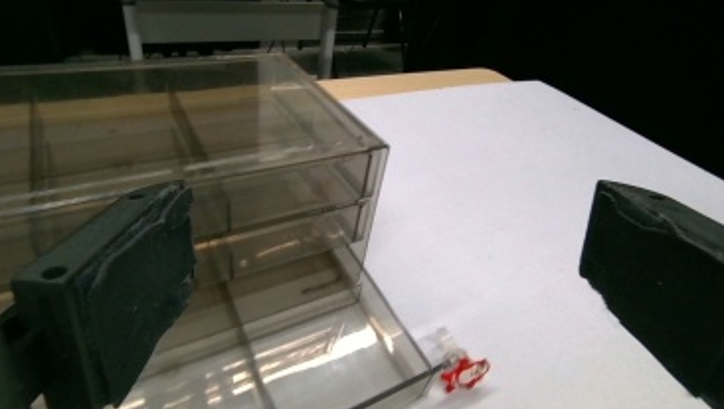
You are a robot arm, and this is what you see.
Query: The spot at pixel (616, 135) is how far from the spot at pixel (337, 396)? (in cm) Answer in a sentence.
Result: The vector from the spot at pixel (337, 396) to the spot at pixel (616, 135) has a length of 48.7 centimeters.
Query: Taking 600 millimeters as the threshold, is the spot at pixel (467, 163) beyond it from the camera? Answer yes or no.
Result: No
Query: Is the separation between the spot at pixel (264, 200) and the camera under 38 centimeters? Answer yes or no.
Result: Yes
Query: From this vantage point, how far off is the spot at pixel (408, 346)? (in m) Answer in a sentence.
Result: The distance from the camera to the spot at pixel (408, 346) is 0.223 meters.
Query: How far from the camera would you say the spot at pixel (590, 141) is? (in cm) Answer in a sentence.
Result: Along the camera's viewing axis, the spot at pixel (590, 141) is 50.2 centimeters out.
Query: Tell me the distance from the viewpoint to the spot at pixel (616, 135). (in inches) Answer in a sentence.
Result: From the lens, the spot at pixel (616, 135) is about 20.8 inches away.
